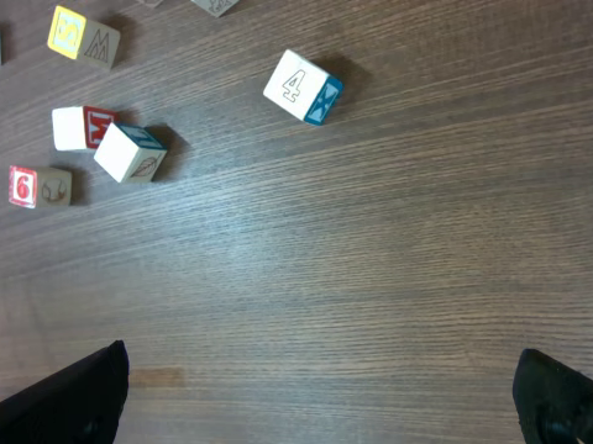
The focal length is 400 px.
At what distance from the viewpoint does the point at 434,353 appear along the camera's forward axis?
24.2cm

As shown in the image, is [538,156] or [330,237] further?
[330,237]

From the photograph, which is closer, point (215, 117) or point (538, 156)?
point (538, 156)

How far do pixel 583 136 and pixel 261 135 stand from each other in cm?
19.0

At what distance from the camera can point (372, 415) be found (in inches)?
10.30

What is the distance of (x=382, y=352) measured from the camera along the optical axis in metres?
0.255

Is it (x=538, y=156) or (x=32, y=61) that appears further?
(x=32, y=61)

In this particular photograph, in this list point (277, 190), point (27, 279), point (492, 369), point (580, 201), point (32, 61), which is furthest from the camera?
point (27, 279)

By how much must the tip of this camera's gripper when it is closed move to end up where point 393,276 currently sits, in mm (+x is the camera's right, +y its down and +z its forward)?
(55, 0, 153)

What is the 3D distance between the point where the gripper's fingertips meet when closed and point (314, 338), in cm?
18.3

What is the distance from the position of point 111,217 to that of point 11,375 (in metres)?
0.204

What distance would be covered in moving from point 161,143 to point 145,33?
8.1cm

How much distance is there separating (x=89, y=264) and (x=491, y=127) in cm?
32.0

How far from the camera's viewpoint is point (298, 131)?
26.2 centimetres

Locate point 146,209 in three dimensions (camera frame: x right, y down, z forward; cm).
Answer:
(-11.4, -1.0, 31.5)

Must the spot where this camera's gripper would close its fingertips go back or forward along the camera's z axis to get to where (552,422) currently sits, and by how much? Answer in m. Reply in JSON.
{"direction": "back", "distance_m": 0.017}

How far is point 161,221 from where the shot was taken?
31.0 centimetres

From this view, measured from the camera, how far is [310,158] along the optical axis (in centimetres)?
26.0

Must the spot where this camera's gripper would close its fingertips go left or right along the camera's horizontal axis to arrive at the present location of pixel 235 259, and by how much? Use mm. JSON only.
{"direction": "left", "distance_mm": 49}

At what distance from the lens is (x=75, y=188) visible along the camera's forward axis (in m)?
0.340

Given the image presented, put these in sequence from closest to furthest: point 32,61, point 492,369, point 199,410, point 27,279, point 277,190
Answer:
1. point 492,369
2. point 277,190
3. point 199,410
4. point 32,61
5. point 27,279

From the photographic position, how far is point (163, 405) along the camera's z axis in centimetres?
32.8

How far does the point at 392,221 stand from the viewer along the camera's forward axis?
0.244 meters

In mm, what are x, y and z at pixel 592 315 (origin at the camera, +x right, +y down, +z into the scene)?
(162, 51, 208)

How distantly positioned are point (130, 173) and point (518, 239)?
253mm

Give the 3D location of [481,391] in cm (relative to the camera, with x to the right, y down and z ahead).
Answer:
(11.1, 10.2, 23.4)

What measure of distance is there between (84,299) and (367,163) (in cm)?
26.6
